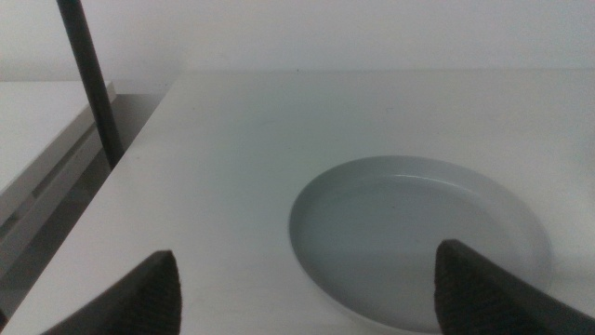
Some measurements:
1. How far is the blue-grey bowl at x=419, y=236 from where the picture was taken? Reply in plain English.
About 32.3 centimeters.
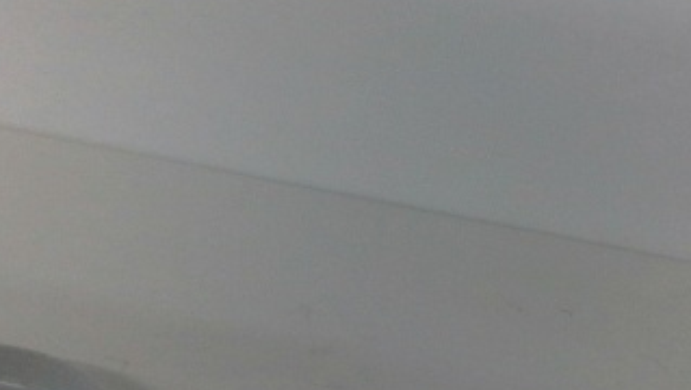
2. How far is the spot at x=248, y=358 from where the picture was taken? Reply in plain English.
About 54.4 centimeters.
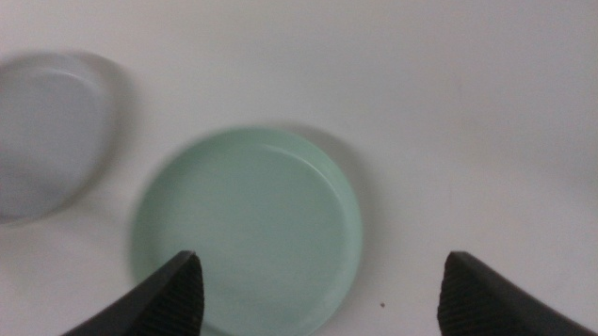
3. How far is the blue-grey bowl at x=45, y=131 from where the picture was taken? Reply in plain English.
About 41.7 centimeters.
